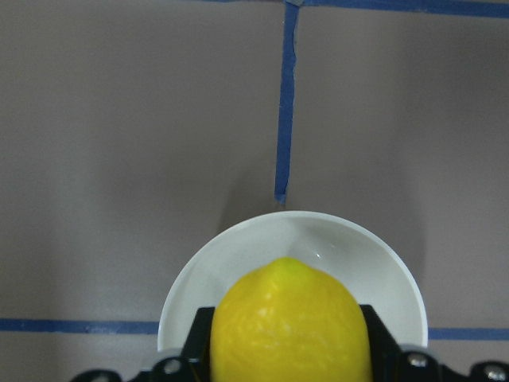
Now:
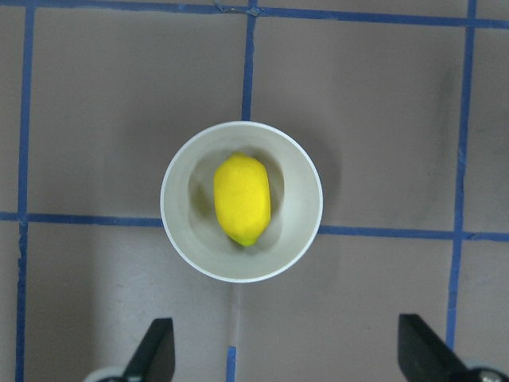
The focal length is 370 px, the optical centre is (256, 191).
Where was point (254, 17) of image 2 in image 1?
[297, 7]
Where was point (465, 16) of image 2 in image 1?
out of view
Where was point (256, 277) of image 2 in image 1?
out of view
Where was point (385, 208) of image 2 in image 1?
[486, 298]
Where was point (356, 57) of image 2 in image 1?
[454, 73]
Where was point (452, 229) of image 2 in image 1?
out of view
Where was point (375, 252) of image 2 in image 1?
[469, 358]
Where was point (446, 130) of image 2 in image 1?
out of view
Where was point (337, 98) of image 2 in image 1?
[423, 137]
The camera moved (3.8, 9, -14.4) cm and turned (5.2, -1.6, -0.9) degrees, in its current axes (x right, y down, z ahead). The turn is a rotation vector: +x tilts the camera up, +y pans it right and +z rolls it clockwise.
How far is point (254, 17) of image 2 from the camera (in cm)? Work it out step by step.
Same point in image 1: (297, 7)
Lens distortion: small
Corrected for the turn = (297, 7) rotated by (-5.2, 1.6, 0.9) degrees = (308, 47)
Shift in x = 308 − 254 = 54 px
Pixels from centre = 308 − 256 = 52 px
Depth = (focal length × move right − pixels from centre × move ahead) / shift = (370 × 3.8 − 52 × (-14.4)) / 54 = (1406 − (-748.8)) / 54 = 2154.8 / 54 = 39.9 cm
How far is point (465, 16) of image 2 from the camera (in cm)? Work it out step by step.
Same point in image 1: out of view, so can't triangulate
Depth ≈ 40.6 cm
